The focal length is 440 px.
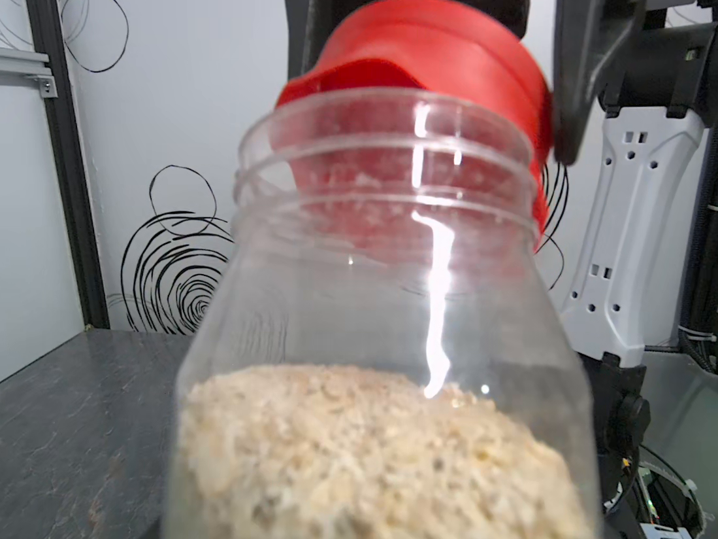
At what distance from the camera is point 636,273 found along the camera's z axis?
346mm

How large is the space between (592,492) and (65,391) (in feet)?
2.36

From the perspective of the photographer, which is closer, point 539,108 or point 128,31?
point 539,108

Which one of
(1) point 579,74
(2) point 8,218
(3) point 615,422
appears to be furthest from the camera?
(2) point 8,218

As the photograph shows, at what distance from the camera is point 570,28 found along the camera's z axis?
0.09 m

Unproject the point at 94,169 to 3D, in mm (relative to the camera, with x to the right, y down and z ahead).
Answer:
(-461, -166, 775)

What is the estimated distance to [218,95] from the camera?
697mm

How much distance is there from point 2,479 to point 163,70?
0.55 m

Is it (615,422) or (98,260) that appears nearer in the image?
(615,422)

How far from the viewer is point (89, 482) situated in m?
0.47

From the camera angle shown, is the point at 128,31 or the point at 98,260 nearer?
the point at 128,31

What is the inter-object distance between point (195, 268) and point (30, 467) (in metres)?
0.37

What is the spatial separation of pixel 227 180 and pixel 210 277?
171 millimetres

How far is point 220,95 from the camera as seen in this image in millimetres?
697

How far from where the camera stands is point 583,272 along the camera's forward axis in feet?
1.22

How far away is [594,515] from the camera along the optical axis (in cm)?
6.7

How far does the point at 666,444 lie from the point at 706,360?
222 millimetres

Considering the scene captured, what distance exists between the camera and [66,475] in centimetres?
48.2

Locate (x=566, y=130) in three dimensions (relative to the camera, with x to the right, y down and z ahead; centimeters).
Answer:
(4.6, -2.9, 9.4)

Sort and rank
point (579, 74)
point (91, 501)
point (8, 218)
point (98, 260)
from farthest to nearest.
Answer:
point (98, 260)
point (8, 218)
point (91, 501)
point (579, 74)

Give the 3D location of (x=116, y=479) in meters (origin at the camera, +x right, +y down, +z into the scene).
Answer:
(-0.251, 0.203, 0.475)

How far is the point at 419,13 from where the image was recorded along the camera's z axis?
0.09 meters

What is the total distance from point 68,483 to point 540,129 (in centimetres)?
55.8
